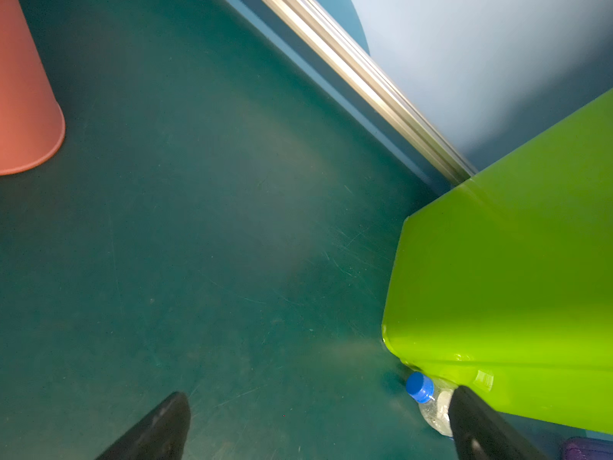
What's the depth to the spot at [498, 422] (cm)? 6.6 centimetres
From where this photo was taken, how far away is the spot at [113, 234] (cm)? 22.5 centimetres
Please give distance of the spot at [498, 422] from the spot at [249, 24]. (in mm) 469 millimetres
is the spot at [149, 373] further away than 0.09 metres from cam yep
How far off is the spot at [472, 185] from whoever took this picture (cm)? 32.0 centimetres
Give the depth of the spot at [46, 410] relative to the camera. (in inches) 6.8 inches
